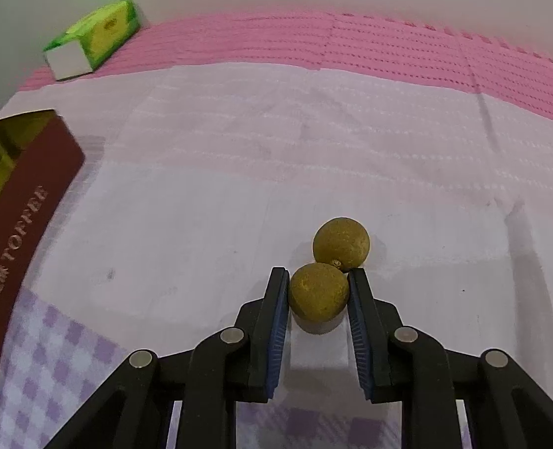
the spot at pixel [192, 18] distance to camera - 35.2 cm
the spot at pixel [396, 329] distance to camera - 7.6 cm
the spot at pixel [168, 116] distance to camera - 22.4 cm
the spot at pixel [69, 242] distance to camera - 16.6 cm
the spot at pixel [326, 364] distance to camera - 12.0 cm
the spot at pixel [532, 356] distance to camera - 9.8 cm
